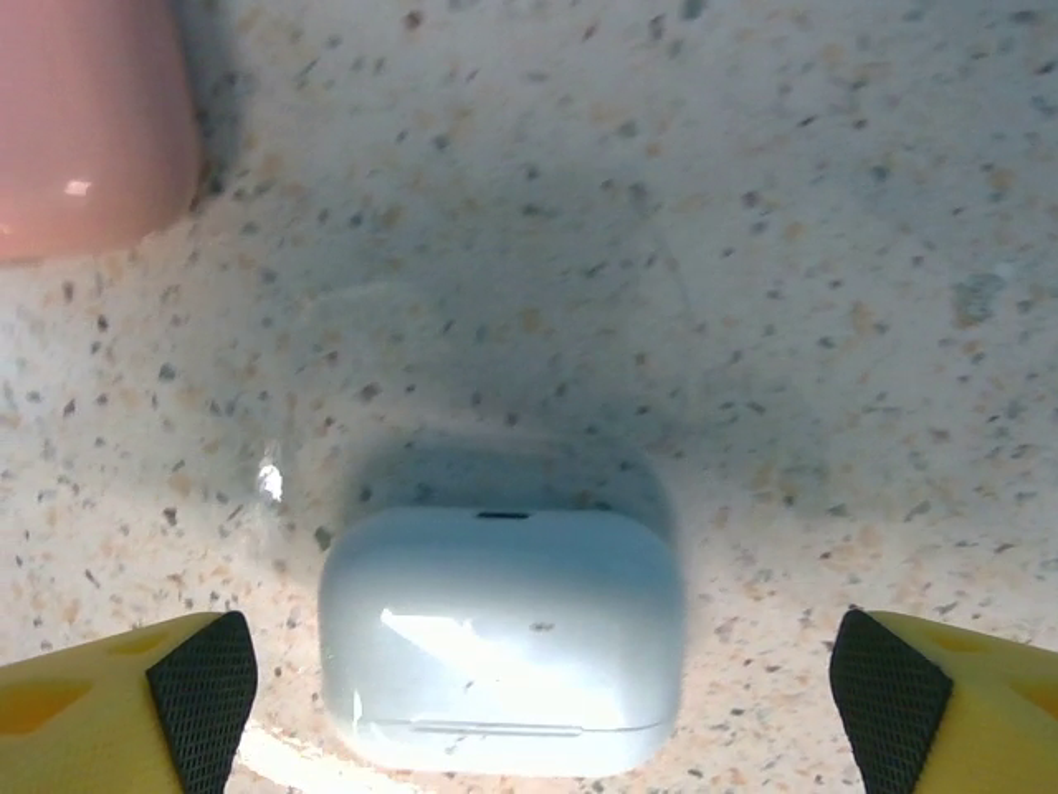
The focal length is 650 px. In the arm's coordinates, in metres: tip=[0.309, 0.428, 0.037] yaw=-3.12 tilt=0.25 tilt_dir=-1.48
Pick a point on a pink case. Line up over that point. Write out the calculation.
Pink case: pixel (83, 124)
Where the gripper would land: (541, 635)
Gap right in the picture ≈ -0.056 m
Gap up in the picture ≈ 0.071 m
Picture right, in the arm's axes = (cos(yaw), sin(yaw)) = (cos(-3.12), sin(-3.12)) = (-1.000, -0.022)
Picture up, in the arm's axes = (-sin(yaw), cos(yaw)) = (0.022, -1.000)
Move = gap right · picture right + gap up · picture up = -0.056 · (-1.000, -0.022) + 0.071 · (0.022, -1.000) = (0.058, -0.070) m
New position = tip + move = (0.309, 0.428) + (0.058, -0.070) = (0.367, 0.358) m
Distance to move = √(0.058² + (-0.070)²) = 0.091 m
Already lined up (within 0.02 m)? 0.091 ≥ 0.02, so no
